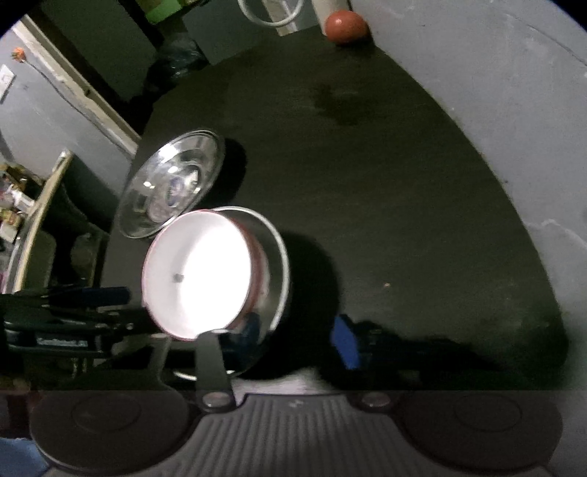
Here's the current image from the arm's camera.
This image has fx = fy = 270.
If you measured from the camera, would pixel <317, 60> or pixel <382, 163> be closer?
Pixel <382, 163>.

If you measured from the camera, would pixel <248, 160> or pixel <252, 326> be closer?
Pixel <252, 326>.

If you measured from the camera, would pixel <444, 147> or pixel <382, 59> be closer?
Pixel <444, 147>.

What's the camera's distance to pixel <290, 186>? Roughly is fine. Don't use digits.
Ten inches.

Checking: how far is pixel <444, 147> from pixel <382, 163>? Roughly is fine. Don't use digits.
Three inches.

What's the distance between pixel <290, 186> and pixel <317, 60>? Roughly is fine. Don't use digits.
Eleven inches.

What's the as-the-crow-flies distance from pixel <382, 59> to pixel <252, 326>? Roughly is fine. Don't use digits.
Sixteen inches.

